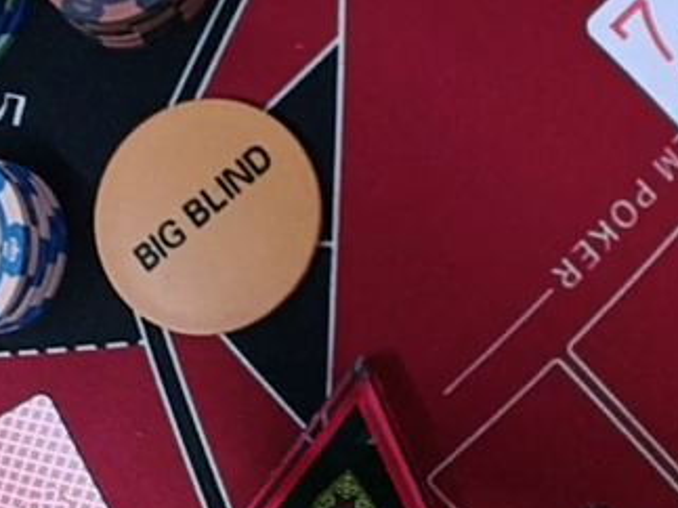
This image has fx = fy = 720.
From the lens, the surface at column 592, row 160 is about 14 cm away.
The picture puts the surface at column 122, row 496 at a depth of 15 cm.
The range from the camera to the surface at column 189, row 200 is 14 cm.
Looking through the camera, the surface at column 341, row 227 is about 14 cm away.
